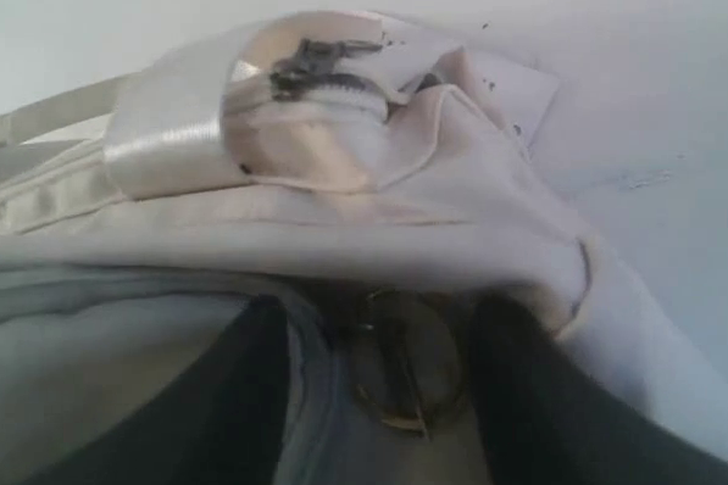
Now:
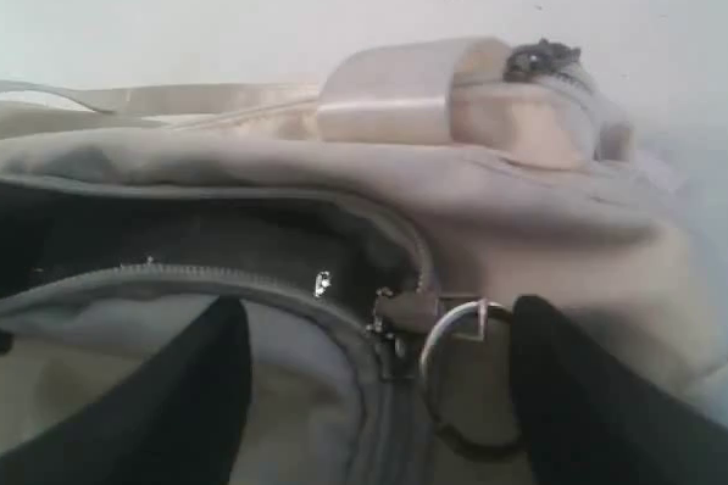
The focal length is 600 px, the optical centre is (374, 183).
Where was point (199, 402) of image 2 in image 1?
on the gripper
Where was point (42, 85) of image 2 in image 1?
out of view
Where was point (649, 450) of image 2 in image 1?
on the gripper
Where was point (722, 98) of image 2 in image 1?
out of view
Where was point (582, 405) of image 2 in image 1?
on the gripper
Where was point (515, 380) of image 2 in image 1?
on the gripper
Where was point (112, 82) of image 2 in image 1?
[19, 103]
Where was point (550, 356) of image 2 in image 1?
on the gripper
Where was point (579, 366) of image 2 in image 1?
on the gripper
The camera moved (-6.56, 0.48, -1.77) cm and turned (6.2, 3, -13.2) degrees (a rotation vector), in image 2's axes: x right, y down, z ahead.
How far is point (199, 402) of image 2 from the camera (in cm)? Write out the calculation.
Match in image 1: it moves with the camera, so can't triangulate
Estimated depth: about 8.9 cm
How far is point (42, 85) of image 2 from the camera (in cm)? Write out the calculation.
Match in image 1: out of view, so can't triangulate
Estimated depth: about 44.0 cm
